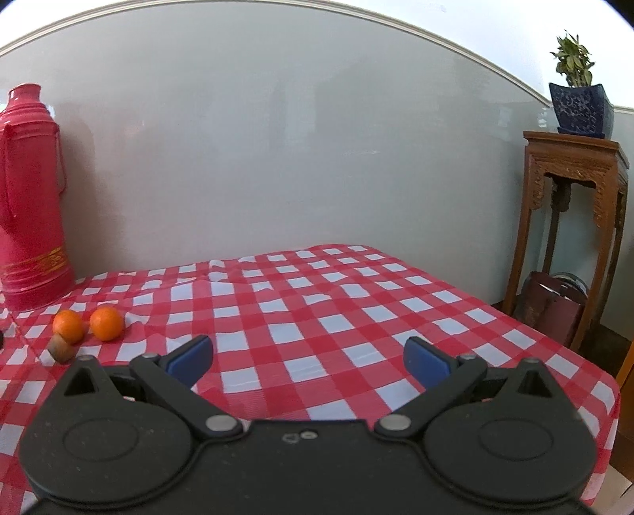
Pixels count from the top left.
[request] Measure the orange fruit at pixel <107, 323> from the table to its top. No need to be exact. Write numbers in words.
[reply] thirty-three millimetres
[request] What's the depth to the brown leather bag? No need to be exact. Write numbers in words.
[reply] five hundred eighty-seven millimetres
